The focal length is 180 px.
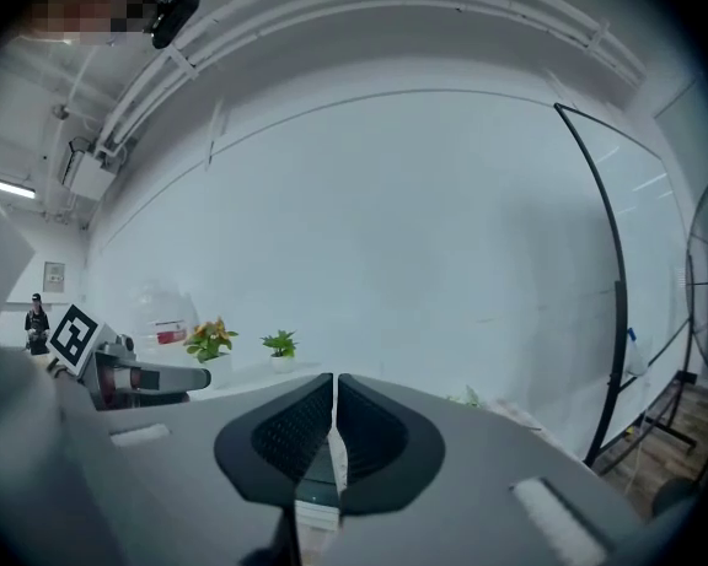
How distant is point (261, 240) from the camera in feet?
2.351

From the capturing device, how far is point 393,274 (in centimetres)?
62.7

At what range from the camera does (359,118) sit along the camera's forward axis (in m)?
0.685

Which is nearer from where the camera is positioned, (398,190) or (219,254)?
(398,190)

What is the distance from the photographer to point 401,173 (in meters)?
0.641

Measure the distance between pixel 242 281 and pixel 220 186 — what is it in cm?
56.9

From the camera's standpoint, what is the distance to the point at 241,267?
2.378 ft

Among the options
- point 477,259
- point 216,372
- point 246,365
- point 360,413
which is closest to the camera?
point 360,413

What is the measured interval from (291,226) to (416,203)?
479 millimetres

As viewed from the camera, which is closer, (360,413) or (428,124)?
(360,413)

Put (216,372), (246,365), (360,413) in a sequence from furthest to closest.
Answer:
1. (246,365)
2. (216,372)
3. (360,413)

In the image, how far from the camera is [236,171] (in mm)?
773

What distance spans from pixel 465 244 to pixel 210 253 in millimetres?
1101

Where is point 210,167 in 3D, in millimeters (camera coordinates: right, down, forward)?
(-834, -695, 814)

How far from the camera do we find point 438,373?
582 millimetres

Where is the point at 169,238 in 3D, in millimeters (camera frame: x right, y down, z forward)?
(-1159, -287, 839)

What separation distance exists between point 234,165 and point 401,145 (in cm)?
84.3

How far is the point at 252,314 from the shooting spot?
70.2cm

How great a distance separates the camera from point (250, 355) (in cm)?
69.2

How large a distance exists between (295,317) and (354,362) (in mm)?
275

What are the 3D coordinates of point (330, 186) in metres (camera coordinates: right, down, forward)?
(-0.090, -0.385, 0.683)

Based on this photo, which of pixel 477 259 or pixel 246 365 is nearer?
pixel 477 259

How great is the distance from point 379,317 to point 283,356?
0.343 m
